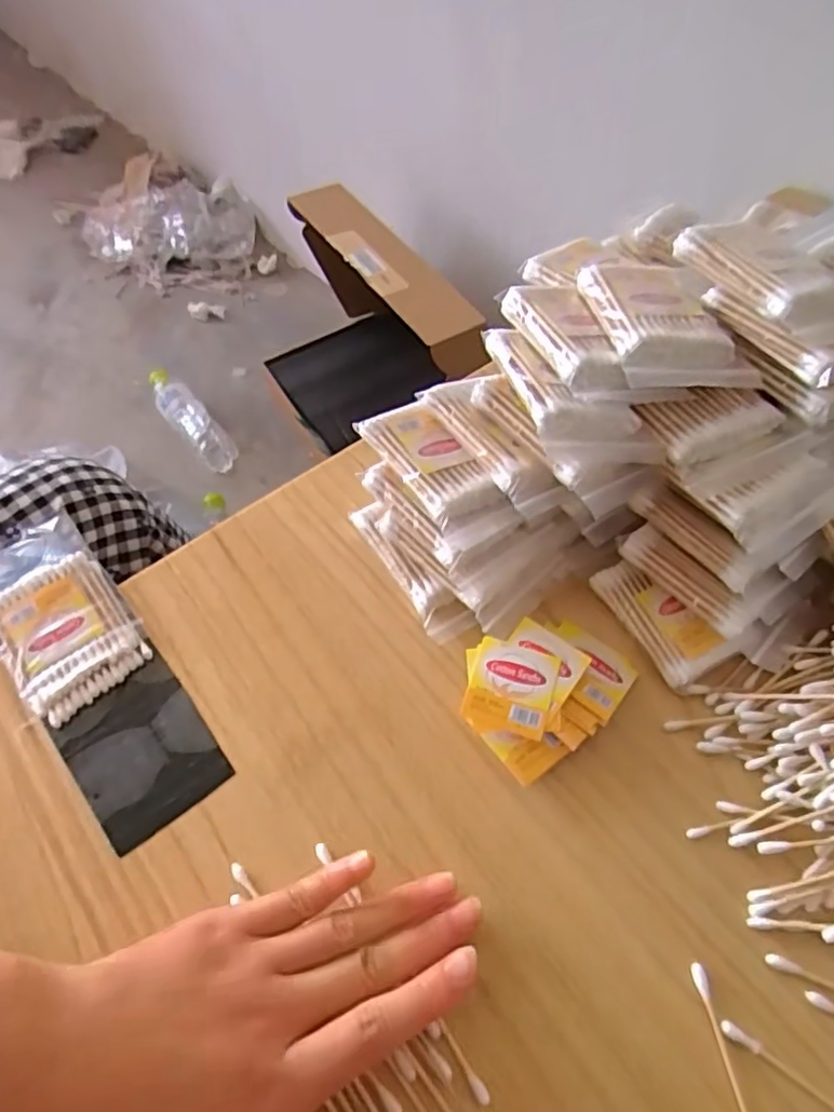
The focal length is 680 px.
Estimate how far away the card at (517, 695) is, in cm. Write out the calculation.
Opposite edges: (499, 639), (481, 733)
Actual span: about 4.6 cm
Span in the image = sqrt((499 - 481)^2 + (733 - 639)^2) = 96 px
Distance = focal length * actual span / span in the image = 680 * 4.6 / 96 = 32.6 cm
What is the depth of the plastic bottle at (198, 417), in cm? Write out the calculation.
Opposite edges: (149, 374), (234, 467)
Actual span: about 20.6 cm
Span in the image = sqrt((234 - 149)^2 + (467 - 374)^2) = 126 px
Distance = focal length * actual span / span in the image = 680 * 20.6 / 126 = 111.2 cm
